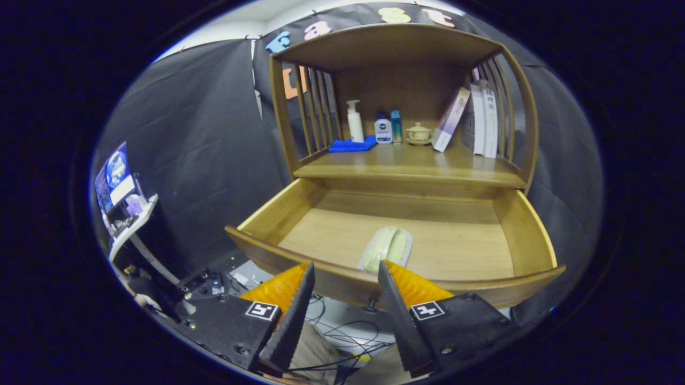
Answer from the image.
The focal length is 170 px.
**What distance is the spot at (355, 285) from the camera at? [cm] Digits only.**
16

**Of the two, the spot at (359, 159) and the spot at (368, 99), which one is farther back?**
spot at (368, 99)

**depth check: the spot at (436, 267) vs the spot at (283, 217), which is farther**
spot at (283, 217)

**What's the distance between the spot at (283, 217) and the spot at (355, 285)? [cm] Digits only.**
25

**what is distance between the spot at (346, 186) and the spot at (323, 164)
[cm] Digits only.**
10

**Quick one: depth of the spot at (346, 186)? [cm] Digits only.**
49

